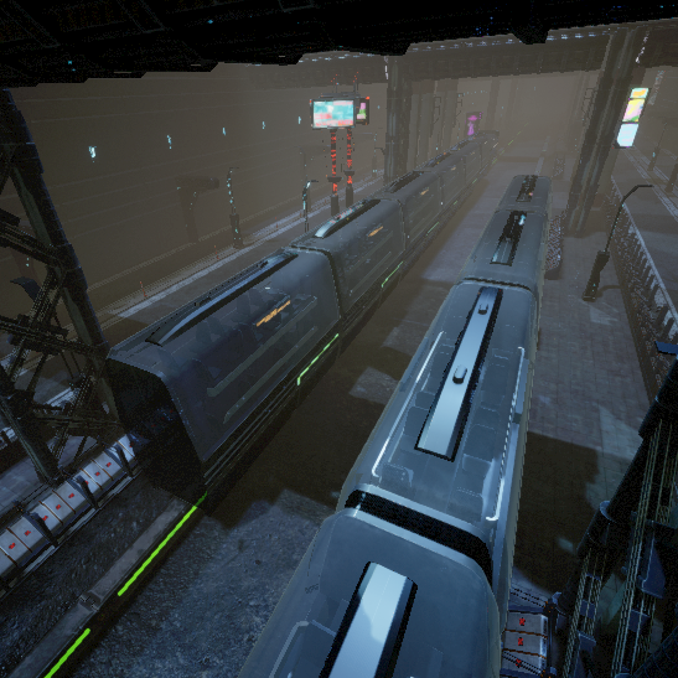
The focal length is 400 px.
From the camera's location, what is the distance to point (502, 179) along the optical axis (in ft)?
173

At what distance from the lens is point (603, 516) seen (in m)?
6.74

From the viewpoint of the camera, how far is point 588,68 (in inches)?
963

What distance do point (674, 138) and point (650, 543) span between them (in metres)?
77.5

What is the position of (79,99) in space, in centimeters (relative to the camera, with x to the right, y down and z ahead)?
(-1444, -1331, 2114)

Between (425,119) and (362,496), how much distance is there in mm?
40321

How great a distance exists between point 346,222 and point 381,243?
2.77 metres

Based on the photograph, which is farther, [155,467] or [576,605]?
[155,467]

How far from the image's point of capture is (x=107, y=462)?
11.6 m

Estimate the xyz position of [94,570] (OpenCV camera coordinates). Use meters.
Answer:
(-6.52, 6.16, 10.29)

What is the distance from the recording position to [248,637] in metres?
9.30

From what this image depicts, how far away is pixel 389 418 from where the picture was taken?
15.5m

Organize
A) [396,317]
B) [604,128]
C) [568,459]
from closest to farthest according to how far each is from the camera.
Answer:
[568,459] < [396,317] < [604,128]

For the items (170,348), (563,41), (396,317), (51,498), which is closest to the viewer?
(51,498)

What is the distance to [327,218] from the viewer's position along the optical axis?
116ft

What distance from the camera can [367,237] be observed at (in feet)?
56.2

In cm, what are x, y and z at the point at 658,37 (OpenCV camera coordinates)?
(1729, -1638, 2233)

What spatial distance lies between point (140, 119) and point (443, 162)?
23.6 m

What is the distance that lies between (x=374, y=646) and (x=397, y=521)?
2041 mm

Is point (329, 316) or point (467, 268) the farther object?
point (467, 268)

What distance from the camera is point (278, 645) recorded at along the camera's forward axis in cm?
918

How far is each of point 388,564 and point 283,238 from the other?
2810cm

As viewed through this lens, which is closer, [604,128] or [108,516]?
[108,516]
